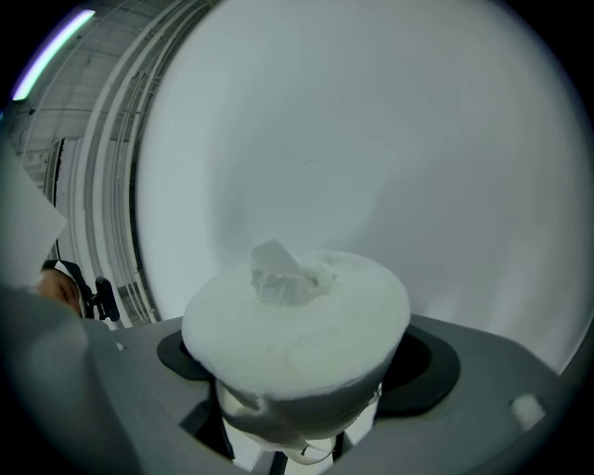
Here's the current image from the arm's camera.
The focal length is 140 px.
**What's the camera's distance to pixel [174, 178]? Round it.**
Roughly 23 cm from the viewpoint.

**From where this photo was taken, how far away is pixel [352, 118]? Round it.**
I'd estimate 10 cm.

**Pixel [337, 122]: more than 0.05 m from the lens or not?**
Yes.

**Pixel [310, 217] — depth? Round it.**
Pixel [310, 217] sits about 14 cm away.

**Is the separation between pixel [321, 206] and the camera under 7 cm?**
No.

